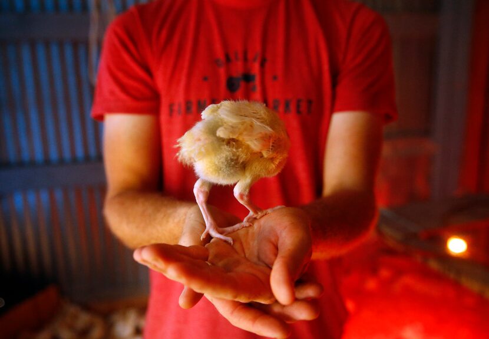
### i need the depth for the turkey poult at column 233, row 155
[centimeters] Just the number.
55

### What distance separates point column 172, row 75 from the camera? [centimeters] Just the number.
80

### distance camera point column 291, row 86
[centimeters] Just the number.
78

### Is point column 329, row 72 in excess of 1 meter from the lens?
no

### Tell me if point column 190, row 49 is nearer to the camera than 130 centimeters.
yes

